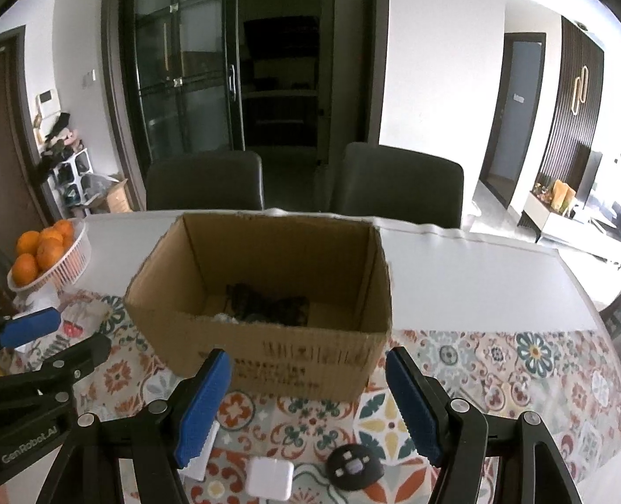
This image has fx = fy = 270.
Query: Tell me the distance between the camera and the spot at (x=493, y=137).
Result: Approx. 8.6 feet.
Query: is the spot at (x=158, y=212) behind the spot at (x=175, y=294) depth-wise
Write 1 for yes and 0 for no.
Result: 1
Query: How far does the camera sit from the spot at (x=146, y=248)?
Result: Approx. 1.7 feet.
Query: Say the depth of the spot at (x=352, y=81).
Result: Approx. 4.1 feet.
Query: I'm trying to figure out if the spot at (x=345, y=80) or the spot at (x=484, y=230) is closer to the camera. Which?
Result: The spot at (x=345, y=80).
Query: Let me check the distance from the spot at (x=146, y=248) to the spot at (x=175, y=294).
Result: Approx. 1.0 feet.
